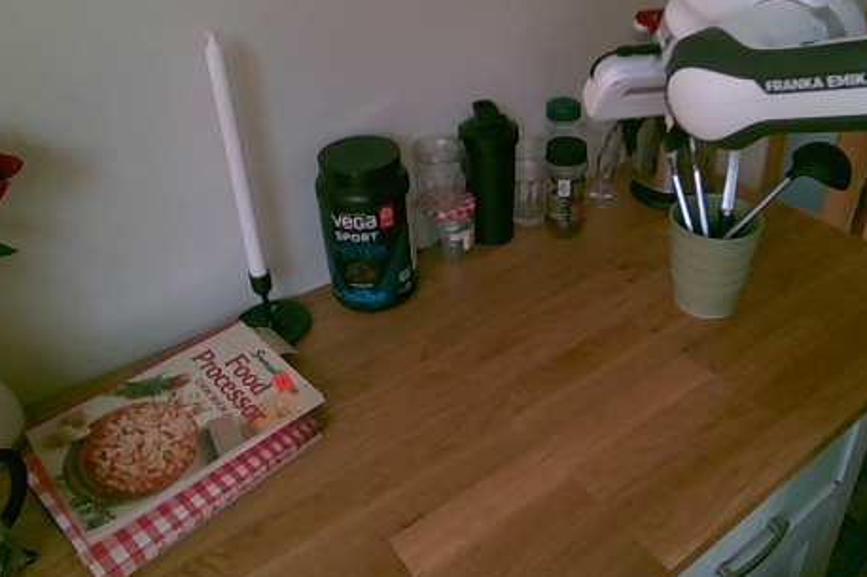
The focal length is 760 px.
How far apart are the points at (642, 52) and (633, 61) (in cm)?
1.5
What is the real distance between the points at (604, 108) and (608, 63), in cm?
5.8
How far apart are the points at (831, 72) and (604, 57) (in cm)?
27.3
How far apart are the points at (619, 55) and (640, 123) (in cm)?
12.4
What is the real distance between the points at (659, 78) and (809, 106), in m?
0.247
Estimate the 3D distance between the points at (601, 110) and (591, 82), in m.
0.032
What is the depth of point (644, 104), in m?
0.797
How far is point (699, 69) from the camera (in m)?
0.582
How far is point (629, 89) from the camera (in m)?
0.772
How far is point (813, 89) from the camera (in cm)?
51.7
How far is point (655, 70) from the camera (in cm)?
75.3
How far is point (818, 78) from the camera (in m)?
0.509
